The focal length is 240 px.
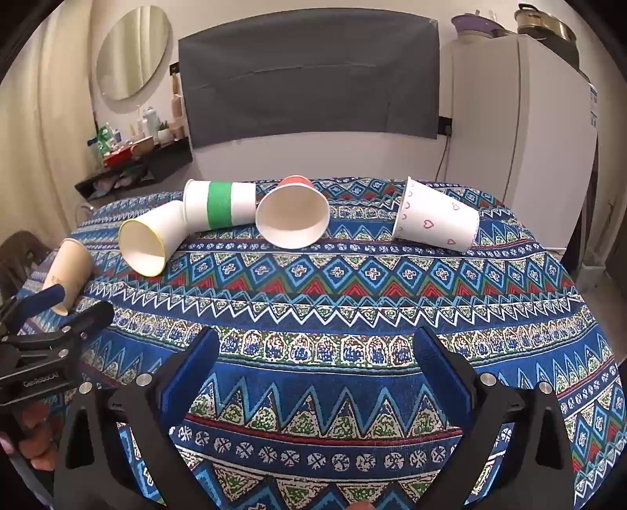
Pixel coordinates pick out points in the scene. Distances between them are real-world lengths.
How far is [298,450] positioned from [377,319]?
114mm

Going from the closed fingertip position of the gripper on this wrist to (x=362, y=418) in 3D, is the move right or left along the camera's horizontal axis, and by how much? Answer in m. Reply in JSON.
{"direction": "right", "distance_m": 0.029}

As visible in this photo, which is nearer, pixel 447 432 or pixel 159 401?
pixel 159 401

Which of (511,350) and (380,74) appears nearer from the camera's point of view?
(511,350)

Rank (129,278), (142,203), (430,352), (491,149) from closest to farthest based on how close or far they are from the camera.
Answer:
1. (430,352)
2. (129,278)
3. (142,203)
4. (491,149)

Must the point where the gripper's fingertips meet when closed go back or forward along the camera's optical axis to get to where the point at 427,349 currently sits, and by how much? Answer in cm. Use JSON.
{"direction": "back", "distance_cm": 3.9}

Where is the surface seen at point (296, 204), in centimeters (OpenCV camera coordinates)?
(-1.7, -6.0, 25.0)

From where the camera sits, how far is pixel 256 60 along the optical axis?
2.394 feet

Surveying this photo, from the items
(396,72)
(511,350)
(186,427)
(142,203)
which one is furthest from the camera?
(396,72)

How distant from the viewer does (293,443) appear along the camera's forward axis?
0.112 m

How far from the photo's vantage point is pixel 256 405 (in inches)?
5.21

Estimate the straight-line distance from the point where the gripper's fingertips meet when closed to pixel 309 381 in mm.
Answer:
46

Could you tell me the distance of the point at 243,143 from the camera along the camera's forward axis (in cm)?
97.4

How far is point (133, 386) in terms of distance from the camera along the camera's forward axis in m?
0.054

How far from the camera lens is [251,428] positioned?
0.119m

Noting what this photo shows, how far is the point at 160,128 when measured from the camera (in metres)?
0.888

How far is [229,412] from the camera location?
5.00 inches

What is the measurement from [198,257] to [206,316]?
97 millimetres

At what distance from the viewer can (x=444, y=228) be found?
0.221 metres

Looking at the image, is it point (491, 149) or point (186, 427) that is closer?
point (186, 427)

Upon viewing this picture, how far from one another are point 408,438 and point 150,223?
0.946 feet

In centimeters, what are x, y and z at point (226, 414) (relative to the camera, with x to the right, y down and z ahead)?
(-5.5, 9.8, 12.6)

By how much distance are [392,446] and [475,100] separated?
3.433 ft

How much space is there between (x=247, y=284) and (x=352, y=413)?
149 mm

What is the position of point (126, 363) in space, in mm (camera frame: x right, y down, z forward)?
(-160, 87, 147)

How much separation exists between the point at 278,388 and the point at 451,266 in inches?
8.09

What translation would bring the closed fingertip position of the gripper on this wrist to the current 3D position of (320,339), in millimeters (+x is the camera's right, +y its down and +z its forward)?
(5, 21, 44)
